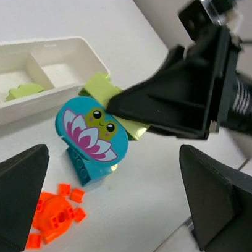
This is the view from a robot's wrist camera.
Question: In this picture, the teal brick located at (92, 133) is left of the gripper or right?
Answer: left

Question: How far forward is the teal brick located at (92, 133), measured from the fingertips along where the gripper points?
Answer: 3.0 cm

